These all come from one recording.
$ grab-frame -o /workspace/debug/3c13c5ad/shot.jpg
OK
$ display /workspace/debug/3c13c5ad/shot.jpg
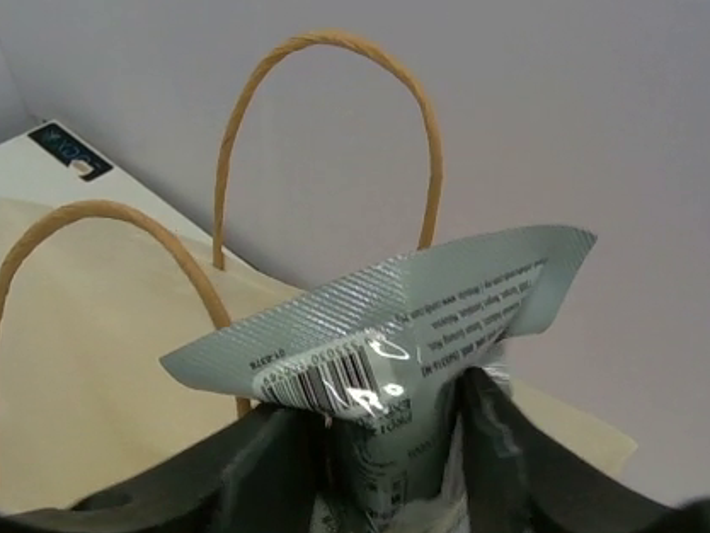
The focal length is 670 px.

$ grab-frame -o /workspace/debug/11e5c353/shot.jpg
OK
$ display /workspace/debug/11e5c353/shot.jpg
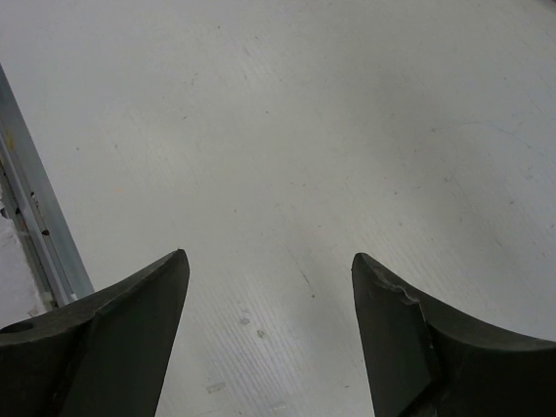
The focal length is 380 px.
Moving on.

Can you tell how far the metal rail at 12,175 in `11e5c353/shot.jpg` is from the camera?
0.35 m
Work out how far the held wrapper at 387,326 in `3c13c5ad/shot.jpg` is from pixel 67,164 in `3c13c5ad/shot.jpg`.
0.73 m
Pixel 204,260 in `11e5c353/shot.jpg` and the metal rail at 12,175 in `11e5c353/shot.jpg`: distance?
0.21 m
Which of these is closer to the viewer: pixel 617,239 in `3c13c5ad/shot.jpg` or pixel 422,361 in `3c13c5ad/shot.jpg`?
pixel 422,361 in `3c13c5ad/shot.jpg`
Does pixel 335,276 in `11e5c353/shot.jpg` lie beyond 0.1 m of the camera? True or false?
true
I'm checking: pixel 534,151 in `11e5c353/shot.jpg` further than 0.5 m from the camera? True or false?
false
